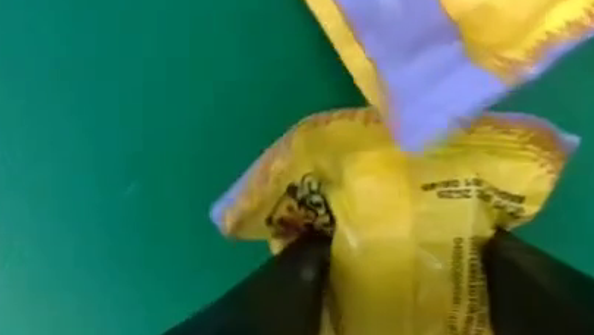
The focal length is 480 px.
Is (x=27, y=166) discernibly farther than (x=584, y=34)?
Yes

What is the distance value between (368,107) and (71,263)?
7.0 centimetres

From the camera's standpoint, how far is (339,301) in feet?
0.291

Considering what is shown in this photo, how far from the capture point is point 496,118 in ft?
0.269

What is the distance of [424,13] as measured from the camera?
76 mm

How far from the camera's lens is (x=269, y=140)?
96 mm

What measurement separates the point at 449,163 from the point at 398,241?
17 millimetres

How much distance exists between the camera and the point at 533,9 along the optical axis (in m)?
0.073

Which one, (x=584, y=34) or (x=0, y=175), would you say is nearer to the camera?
(x=584, y=34)

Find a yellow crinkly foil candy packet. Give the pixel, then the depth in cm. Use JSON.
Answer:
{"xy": [392, 247], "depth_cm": 8.4}

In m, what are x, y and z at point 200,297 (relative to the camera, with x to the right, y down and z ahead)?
(-0.020, 0.028, 0.104)

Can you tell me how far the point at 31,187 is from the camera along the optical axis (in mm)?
101

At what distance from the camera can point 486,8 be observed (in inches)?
2.91

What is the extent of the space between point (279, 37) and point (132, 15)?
2.7 centimetres

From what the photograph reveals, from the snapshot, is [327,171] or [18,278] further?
[18,278]

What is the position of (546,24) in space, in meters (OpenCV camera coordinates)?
(0.040, -0.023, 0.072)

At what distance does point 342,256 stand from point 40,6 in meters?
0.072

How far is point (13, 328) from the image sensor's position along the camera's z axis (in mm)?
109
